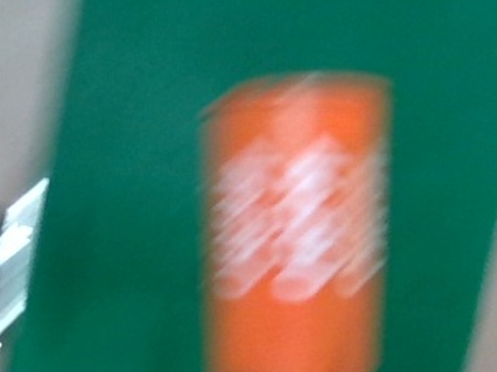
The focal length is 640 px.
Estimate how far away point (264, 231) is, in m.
0.20
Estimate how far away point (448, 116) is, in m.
0.20
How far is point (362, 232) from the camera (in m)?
0.20
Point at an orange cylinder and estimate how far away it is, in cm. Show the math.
Location: (295, 144)
Opposite edges: (206, 241), (384, 241)
Apparent size = 384 - 206 = 178 px
Physical size ≈ 5.6 cm
Distance from the camera = focal length · physical size / apparent size = 640 · 5.6 / 178 = 20.1 cm
